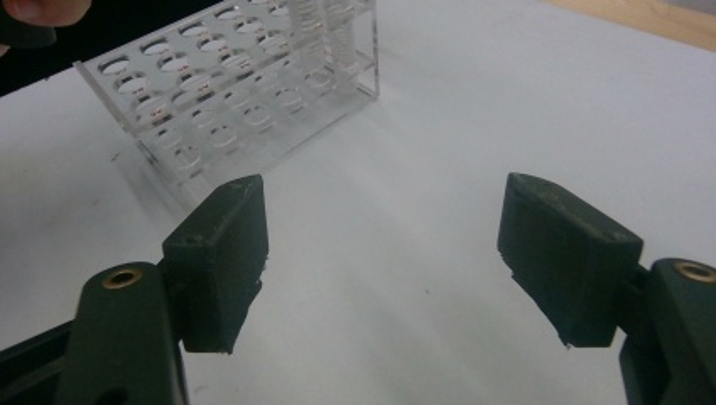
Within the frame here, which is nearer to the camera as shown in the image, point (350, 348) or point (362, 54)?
point (350, 348)

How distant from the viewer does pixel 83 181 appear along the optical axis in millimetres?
248

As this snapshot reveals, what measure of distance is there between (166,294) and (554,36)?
339mm

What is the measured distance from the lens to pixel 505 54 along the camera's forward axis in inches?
11.37

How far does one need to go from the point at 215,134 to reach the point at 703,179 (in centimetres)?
27.6

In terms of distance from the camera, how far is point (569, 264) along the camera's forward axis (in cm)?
7.7

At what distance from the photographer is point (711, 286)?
0.062 metres

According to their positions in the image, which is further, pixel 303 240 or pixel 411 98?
pixel 411 98

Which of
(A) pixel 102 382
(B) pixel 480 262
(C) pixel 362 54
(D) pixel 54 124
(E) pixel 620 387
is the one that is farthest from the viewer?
(D) pixel 54 124

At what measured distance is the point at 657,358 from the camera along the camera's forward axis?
0.205 ft

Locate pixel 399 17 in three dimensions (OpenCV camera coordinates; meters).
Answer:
(0.039, -0.171, 0.338)

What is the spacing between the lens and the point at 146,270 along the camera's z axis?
0.229ft

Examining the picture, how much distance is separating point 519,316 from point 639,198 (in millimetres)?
102

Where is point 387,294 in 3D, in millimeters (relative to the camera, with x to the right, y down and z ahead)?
(15, 45, 180)

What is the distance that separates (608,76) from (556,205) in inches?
9.56

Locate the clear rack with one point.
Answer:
(237, 83)

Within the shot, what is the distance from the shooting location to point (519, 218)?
0.093 meters

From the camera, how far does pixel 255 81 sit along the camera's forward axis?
0.677 feet
